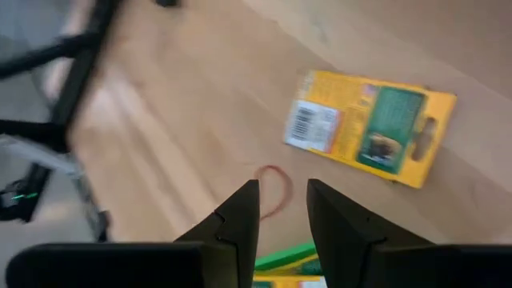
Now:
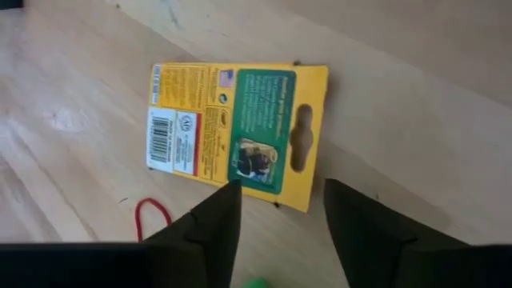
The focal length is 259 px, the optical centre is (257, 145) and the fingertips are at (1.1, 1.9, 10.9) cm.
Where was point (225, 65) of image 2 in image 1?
[369, 80]
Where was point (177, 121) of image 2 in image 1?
[320, 113]
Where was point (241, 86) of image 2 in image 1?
[380, 96]
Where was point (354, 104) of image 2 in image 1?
[468, 123]
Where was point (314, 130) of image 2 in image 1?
[436, 135]
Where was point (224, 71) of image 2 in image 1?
[368, 85]
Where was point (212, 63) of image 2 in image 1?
[358, 77]
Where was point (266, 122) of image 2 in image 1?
[396, 124]
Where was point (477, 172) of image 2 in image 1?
out of view
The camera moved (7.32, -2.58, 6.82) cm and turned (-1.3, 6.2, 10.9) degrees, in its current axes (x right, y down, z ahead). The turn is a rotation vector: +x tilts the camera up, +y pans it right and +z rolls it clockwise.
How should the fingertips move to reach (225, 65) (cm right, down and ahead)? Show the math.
Same point in image 1: (369, 80)
Lens distortion: small
With the camera's turn undone = (369, 80) rotated by (1.3, -6.2, -10.9) degrees = (324, 59)
Parallax in x = 324 − 225 = 99 px
Pixels from centre = 324 − 257 = 67 px
Depth = (focal length × move right − pixels from centre × move ahead) ÷ parallax = (259 × 7.32 − 67 × 6.82) ÷ 99 = (1895.88 − 456.94) ÷ 99 = 1438.94 ÷ 99 = 14.5 cm
Right of the camera = (x − centre x) × depth ÷ focal length = (225 − 257) × 14.5 ÷ 259 = -1.8 cm
Down from the camera = (y − centre y) × depth ÷ focal length = (65 − 145) × 14.5 ÷ 259 = -4.5 cm
From the fingertips = (right, down, depth) − fingertips = (-1.8, -4.5, 14.5) − (1.1, 1.9, 10.9) = (-2.9, -6.4, 3.6) cm
Between the fingers? no
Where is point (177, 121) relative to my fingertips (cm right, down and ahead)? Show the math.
Same point in image 1: (320, 113)
Lens distortion: small
With the camera's turn undone = (320, 113) rotated by (1.3, -6.2, -10.9) degrees = (284, 99)
Parallax in x = 284 − 177 = 107 px
Pixels from centre = 284 − 257 = 27 px
Depth = (focal length × move right − pixels from centre × move ahead) ÷ parallax = (259 × 7.32 − 27 × 6.82) ÷ 107 = (1895.88 − 184.14) ÷ 107 = 1711.74 ÷ 107 = 16.0 cm
Right of the camera = (x − centre x) × depth ÷ focal length = (177 − 257) × 16.0 ÷ 259 = -4.9 cm
Down from the camera = (y − centre y) × depth ÷ focal length = (121 − 145) × 16.0 ÷ 259 = -1.5 cm
From the fingertips = (right, down, depth) − fingertips = (-4.9, -1.5, 16.0) − (1.1, 1.9, 10.9) = (-6.0, -3.4, 5.1) cm
Between the fingers? no
